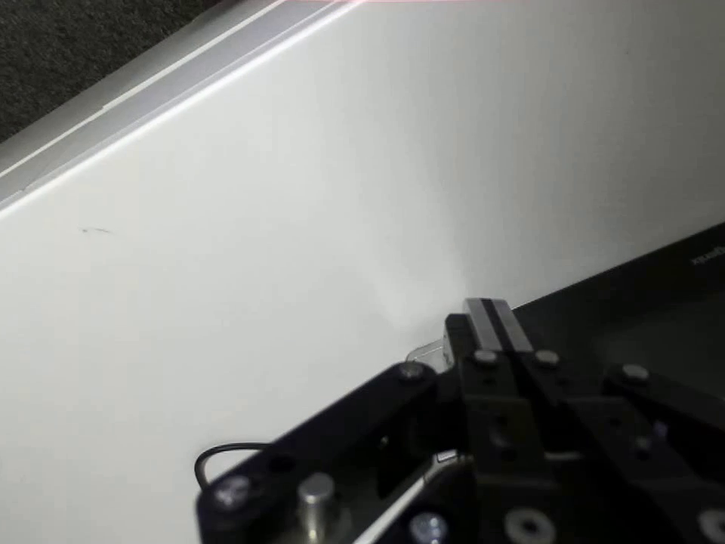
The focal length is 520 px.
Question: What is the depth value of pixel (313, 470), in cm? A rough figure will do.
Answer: 9 cm, roughly.

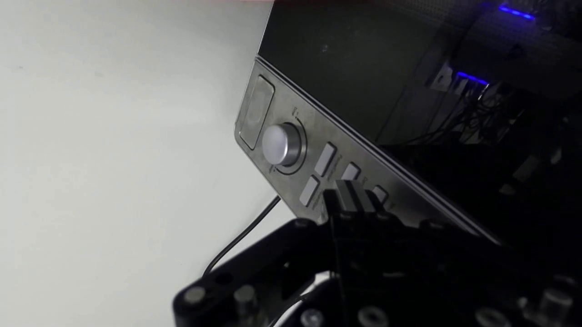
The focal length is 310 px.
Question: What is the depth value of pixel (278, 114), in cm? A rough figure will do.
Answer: 24 cm, roughly.

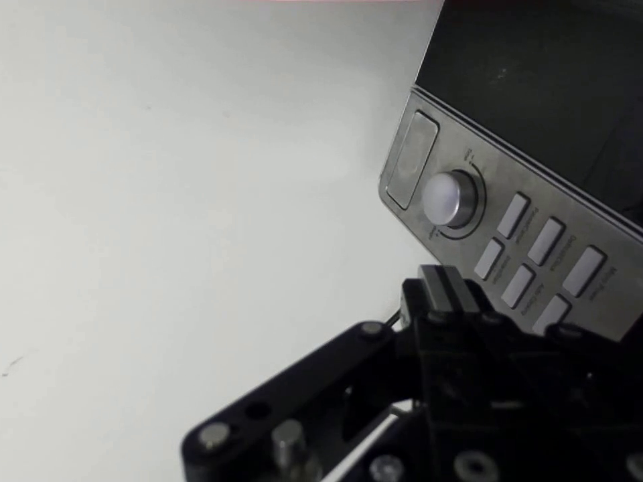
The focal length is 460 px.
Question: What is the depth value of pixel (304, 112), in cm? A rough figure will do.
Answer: 28 cm, roughly.

